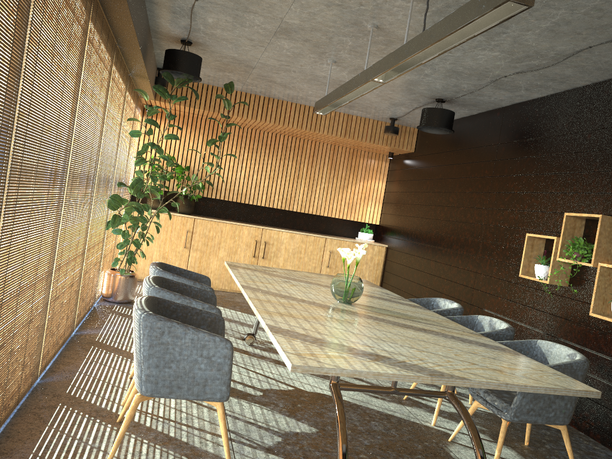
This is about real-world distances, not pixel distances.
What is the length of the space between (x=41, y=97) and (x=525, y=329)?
212 inches

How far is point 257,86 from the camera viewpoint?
8.35 m

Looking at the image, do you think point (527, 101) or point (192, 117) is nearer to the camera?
point (527, 101)

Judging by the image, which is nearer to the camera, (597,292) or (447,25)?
(447,25)

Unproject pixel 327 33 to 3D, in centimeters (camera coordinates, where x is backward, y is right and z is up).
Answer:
(-539, 22, 200)

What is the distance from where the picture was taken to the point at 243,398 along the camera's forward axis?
4541mm

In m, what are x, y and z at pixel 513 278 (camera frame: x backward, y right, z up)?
(-6.42, 2.51, -0.59)

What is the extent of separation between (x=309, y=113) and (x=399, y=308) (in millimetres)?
5226

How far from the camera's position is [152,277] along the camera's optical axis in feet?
14.2

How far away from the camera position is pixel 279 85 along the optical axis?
26.3ft

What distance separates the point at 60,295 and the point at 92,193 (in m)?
1.30

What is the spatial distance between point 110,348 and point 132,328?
33.7 inches

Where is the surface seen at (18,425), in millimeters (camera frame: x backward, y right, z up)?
(-3440, -1868, -1274)

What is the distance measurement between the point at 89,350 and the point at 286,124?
5.29 meters

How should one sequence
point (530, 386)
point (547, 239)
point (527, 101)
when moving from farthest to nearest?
point (527, 101)
point (547, 239)
point (530, 386)

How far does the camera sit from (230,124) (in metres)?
7.40

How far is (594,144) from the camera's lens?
5.45m

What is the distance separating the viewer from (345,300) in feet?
15.0

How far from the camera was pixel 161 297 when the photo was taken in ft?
13.2

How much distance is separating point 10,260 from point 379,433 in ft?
9.80

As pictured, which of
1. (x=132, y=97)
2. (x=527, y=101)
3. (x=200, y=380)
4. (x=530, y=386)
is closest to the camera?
(x=530, y=386)

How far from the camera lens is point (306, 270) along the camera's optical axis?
9970 mm

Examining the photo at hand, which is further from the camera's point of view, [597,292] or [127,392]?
[597,292]
